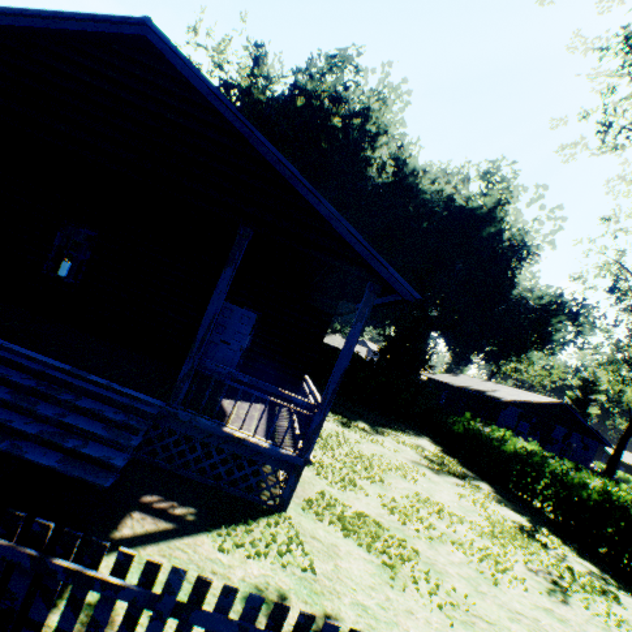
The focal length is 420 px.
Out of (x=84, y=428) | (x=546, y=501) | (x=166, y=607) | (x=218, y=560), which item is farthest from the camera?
(x=546, y=501)

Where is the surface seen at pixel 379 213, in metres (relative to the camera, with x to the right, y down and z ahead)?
(6.38, -10.18, 42.39)

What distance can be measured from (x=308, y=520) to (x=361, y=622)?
246 cm

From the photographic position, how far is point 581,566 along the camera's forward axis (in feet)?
39.0

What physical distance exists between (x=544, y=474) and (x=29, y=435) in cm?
1923

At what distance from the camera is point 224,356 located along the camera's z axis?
1221 cm

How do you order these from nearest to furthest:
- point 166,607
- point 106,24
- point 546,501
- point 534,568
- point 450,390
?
point 166,607 → point 106,24 → point 534,568 → point 546,501 → point 450,390

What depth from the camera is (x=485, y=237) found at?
3839 cm

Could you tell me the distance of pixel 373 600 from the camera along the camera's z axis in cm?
576

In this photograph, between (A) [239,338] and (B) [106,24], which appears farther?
(A) [239,338]

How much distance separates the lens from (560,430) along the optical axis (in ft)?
127

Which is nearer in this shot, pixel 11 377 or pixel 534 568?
pixel 11 377

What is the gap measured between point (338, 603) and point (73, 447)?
4271 millimetres

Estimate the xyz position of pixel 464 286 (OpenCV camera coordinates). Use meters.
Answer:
(13.55, -2.65, 38.36)

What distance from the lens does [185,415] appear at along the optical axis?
23.3 ft

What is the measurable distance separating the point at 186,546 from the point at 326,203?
5419 mm

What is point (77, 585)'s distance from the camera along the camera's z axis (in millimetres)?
2668

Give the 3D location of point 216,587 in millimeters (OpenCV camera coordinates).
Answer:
(-1163, 3190, 4712)

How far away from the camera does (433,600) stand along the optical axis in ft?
21.1

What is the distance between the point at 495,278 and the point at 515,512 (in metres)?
27.3

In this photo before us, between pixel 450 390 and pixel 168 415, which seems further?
pixel 450 390

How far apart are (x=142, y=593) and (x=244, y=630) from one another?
74 cm

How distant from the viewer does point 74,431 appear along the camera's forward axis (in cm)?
709
